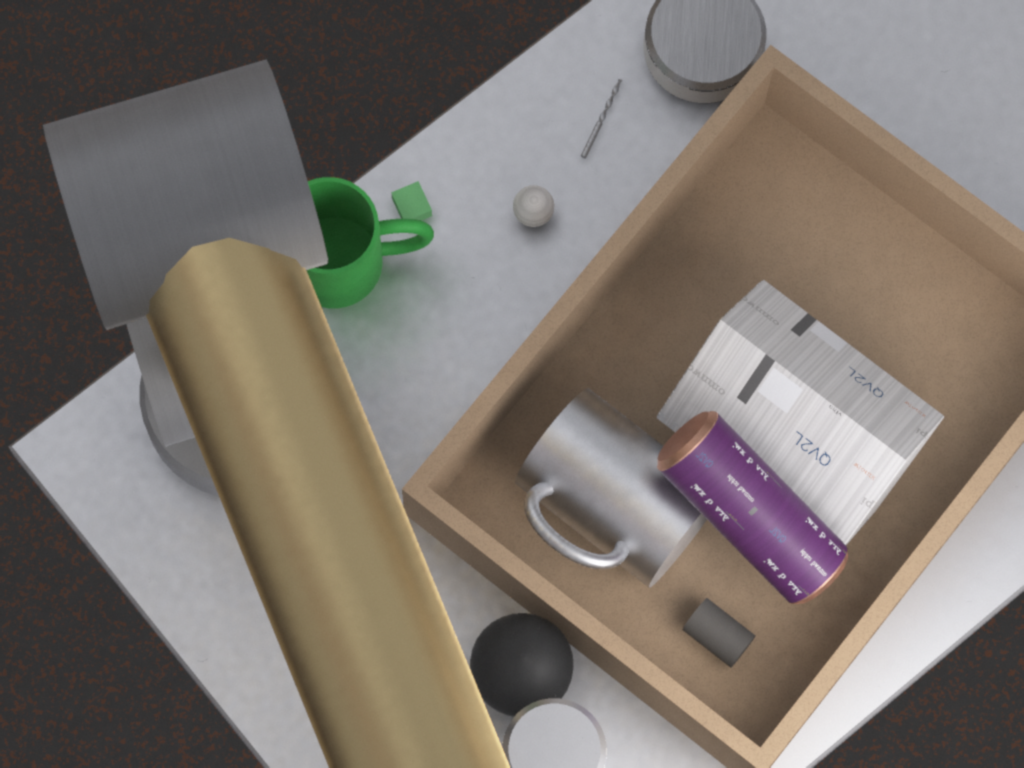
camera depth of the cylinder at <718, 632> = 2.07 m.
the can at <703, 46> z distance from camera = 2.17 m.
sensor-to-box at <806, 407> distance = 2.03 m.
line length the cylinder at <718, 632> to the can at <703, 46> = 0.41 m.
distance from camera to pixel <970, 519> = 2.12 m.
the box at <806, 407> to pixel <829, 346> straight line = 0.06 m.
